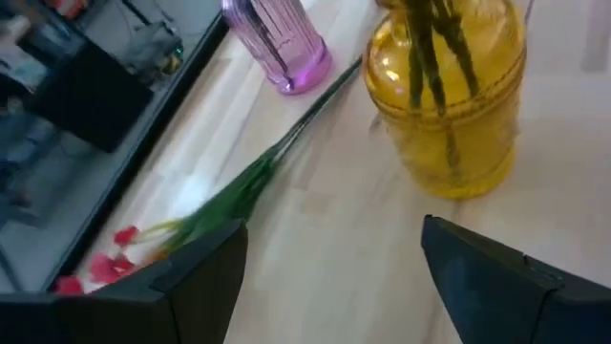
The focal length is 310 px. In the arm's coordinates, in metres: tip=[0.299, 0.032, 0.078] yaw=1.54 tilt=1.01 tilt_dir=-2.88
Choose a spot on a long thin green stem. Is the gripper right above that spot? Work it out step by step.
Long thin green stem: at (220, 206)
Going straight down, the gripper lands at: (393, 287)
Gap right in the image ≈ -0.124 m
Gap up in the image ≈ 0.073 m
Image right, in the arm's axes = (cos(yaw), sin(yaw)) = (cos(1.54), sin(1.54)) = (0.031, 1.000)
Image up, in the arm's axes = (-sin(yaw), cos(yaw)) = (-1.000, 0.031)
Move = gap right × image right + gap up × image up = -0.124 × (0.031, 1.000) + 0.073 × (-1.000, 0.031) = (-0.077, -0.122) m
Target = tip + move = (0.299, 0.032) + (-0.077, -0.122) = (0.222, -0.090) m
Length of the move = √((-0.077)² + (-0.122)²) = 0.144 m
Lined up (within 0.02 m)? 0.144 ≥ 0.02, so no
